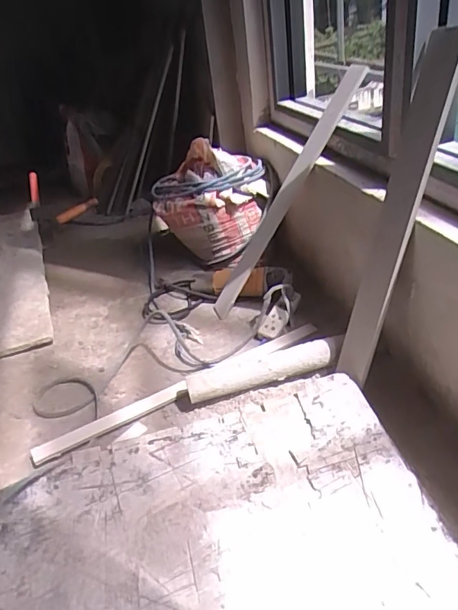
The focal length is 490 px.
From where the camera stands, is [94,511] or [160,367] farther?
[160,367]

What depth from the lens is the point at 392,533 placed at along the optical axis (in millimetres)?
623

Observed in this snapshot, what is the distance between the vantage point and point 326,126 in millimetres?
923

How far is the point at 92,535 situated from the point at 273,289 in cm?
56.5

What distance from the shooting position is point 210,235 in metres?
1.19

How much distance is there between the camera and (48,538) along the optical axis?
2.211 ft

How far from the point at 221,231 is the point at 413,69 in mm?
583

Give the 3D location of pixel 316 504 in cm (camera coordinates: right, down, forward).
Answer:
(12.0, 27.6, 67.2)

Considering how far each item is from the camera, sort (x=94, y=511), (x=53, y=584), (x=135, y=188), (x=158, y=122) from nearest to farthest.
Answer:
(x=53, y=584) → (x=94, y=511) → (x=158, y=122) → (x=135, y=188)

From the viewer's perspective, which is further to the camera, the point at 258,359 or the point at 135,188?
the point at 135,188

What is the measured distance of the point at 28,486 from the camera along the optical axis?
28.41 inches

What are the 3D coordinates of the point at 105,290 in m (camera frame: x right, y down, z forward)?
(-0.318, -0.038, 1.250)

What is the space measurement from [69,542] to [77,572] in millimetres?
45

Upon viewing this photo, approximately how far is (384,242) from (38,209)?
1198 millimetres

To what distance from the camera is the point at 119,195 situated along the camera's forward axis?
168.6cm

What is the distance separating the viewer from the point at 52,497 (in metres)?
0.72

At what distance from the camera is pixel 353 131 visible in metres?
0.90

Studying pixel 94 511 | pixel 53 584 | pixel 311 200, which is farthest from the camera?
pixel 311 200

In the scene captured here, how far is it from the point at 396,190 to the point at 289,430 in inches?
15.78

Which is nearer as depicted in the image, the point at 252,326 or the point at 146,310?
the point at 252,326

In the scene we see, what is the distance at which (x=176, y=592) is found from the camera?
1.976ft

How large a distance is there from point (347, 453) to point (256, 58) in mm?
967

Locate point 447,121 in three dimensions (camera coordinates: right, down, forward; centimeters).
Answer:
(29.4, -24.7, 65.4)
